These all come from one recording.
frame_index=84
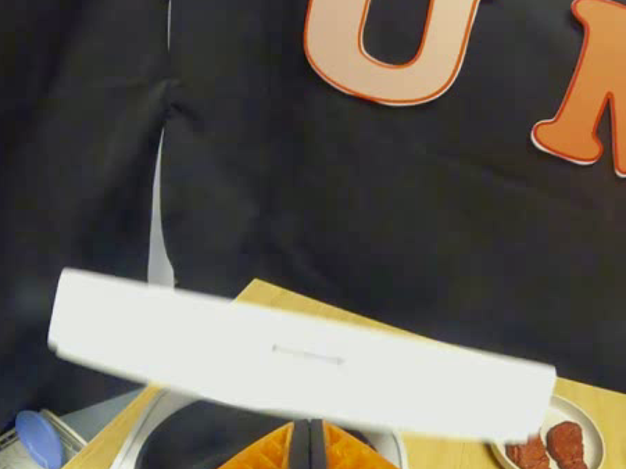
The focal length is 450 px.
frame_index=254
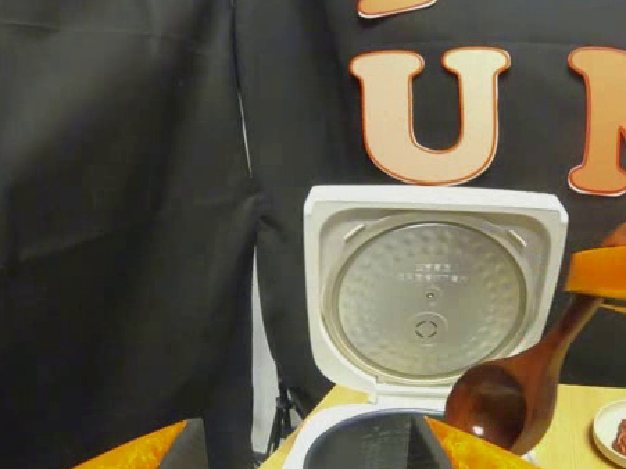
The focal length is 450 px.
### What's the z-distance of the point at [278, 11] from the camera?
Depth: 97.2 cm.

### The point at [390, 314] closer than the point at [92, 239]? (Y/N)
Y.

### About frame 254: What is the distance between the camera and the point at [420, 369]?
Roughly 44.0 cm.

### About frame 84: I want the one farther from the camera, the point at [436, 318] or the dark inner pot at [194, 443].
The more distant is the point at [436, 318].

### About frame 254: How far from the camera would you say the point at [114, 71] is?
About 68.4 cm.

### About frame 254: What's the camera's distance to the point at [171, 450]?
Roughly 11.7 cm from the viewpoint.

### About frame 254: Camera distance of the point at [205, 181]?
94.4 cm.

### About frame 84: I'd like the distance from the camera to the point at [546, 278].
Maybe 68.6 cm.

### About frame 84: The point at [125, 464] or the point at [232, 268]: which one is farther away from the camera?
My answer is the point at [232, 268].

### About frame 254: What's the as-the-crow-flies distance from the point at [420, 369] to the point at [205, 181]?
Just about 68.0 cm.

